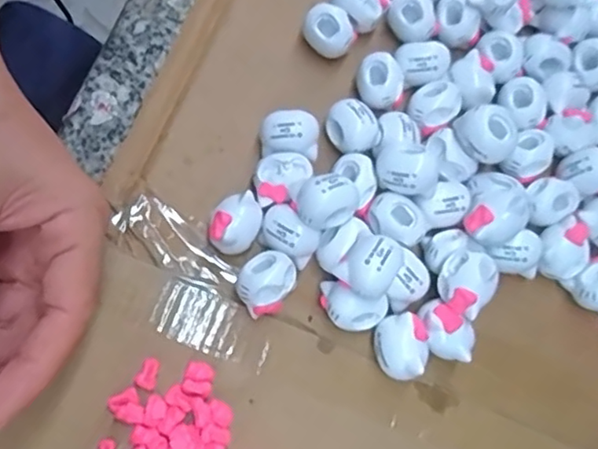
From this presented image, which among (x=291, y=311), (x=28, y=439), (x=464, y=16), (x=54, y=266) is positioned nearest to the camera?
(x=54, y=266)

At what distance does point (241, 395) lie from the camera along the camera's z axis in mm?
244

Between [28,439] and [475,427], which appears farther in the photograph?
[475,427]

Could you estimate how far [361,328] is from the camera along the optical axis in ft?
0.837

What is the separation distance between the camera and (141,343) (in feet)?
0.790

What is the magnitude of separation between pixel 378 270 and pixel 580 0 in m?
0.179

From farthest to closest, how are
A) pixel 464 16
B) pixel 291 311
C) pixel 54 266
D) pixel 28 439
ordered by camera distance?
pixel 464 16 → pixel 291 311 → pixel 28 439 → pixel 54 266

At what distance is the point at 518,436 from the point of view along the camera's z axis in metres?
0.269

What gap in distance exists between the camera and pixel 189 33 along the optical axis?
0.293 metres

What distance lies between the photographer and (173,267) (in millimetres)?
254

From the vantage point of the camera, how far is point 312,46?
291 millimetres

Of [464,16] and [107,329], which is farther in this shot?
[464,16]

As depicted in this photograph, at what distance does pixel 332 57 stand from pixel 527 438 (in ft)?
0.629

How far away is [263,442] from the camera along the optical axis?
0.795ft

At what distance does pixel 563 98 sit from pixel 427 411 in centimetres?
16.1

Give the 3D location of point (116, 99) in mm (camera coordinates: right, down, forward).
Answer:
(-86, -59, 276)

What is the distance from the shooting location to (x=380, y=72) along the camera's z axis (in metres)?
0.284

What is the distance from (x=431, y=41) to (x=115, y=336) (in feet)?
0.659

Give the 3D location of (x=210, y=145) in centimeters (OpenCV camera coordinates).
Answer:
(-4.2, -3.7, 27.5)

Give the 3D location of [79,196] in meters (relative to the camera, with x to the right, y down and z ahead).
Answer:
(-0.077, -0.010, 0.203)

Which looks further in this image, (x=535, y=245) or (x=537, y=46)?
(x=537, y=46)

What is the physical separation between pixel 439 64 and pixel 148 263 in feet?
0.537

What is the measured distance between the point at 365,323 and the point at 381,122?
9.2 centimetres
